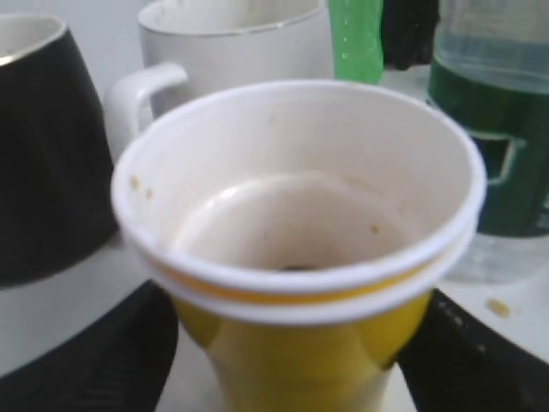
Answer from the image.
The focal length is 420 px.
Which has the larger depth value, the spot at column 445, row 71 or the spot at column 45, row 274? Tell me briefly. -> the spot at column 45, row 274
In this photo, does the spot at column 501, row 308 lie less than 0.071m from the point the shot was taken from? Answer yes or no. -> No.
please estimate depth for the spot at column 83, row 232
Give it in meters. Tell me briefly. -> Estimated at 0.177m.
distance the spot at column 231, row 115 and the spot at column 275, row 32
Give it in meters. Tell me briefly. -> Somewhere around 0.069m.
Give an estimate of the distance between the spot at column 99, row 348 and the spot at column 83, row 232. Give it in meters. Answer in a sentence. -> It's about 0.112m.
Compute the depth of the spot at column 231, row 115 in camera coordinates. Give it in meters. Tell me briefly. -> Approximately 0.100m.
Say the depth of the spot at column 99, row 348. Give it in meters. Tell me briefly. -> Close to 0.077m.
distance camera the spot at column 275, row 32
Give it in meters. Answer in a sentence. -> I'd say 0.155m.
